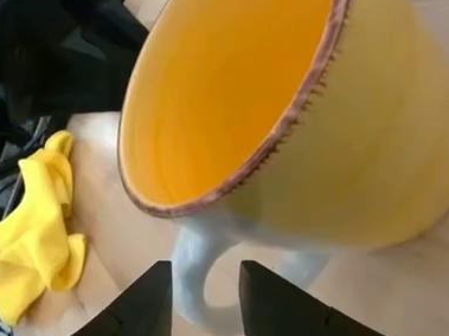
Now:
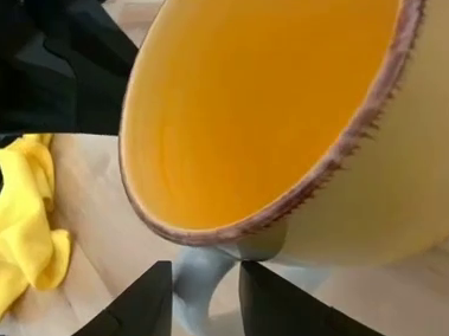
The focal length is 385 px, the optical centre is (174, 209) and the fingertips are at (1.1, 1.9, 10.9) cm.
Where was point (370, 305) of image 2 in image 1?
[363, 295]
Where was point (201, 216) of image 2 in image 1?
[191, 194]
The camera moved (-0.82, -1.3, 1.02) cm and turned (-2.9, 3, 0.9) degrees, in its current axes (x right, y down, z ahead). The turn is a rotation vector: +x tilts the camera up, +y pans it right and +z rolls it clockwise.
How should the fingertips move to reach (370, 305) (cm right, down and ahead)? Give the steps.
Match in image 1: (363, 295)
Lens distortion: small
With the camera's turn undone = (363, 295) rotated by (2.9, -3, -0.9) degrees = (338, 270)
Parallax in y = 270 − 305 = -35 px
Pixels from centre = 270 − 209 = 61 px
Depth = (focal length × move down − pixels from centre × move ahead) / parallax = (385 × (-1.3) − 61 × 1.02) / (-35) = (-500.5 − 62.22) / (-35) = -562.72 / (-35) = 16.1 cm
Right of the camera = (x − centre x) × depth / focal length = (370 − 174) × 16.1 / 385 = 8.2 cm
Down from the camera = (y − centre y) × depth / focal length = (305 − 209) × 16.1 / 385 = 4.0 cm
Offset = (right, down, depth) − fingertips = (8.2, 4.0, 16.1) − (1.1, 1.9, 10.9) = (7.1, 2.1, 5.2) cm
If I closed now, would that point be between the fingertips? no
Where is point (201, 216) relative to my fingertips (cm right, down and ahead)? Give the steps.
Match in image 1: (191, 194)
Lens distortion: small
With the camera's turn undone = (191, 194) rotated by (2.9, -3, -0.9) degrees = (170, 174)
Parallax in y = 174 − 216 = -42 px
Pixels from centre = 174 − 209 = -35 px
Depth = (focal length × move down − pixels from centre × move ahead) / parallax = (385 × (-1.3) − (-35) × 1.02) / (-42) = (-500.5 − (-35.7)) / (-42) = -464.8 / (-42) = 11.1 cm
Right of the camera = (x − centre x) × depth / focal length = (201 − 174) × 11.1 / 385 = 0.8 cm
Down from the camera = (y − centre y) × depth / focal length = (216 − 209) × 11.1 / 385 = 0.2 cm
Offset = (right, down, depth) − fingertips = (0.8, 0.2, 11.1) − (1.1, 1.9, 10.9) = (-0.3, -1.7, 0.2) cm
If I closed now, would that point be between the fingertips? maybe
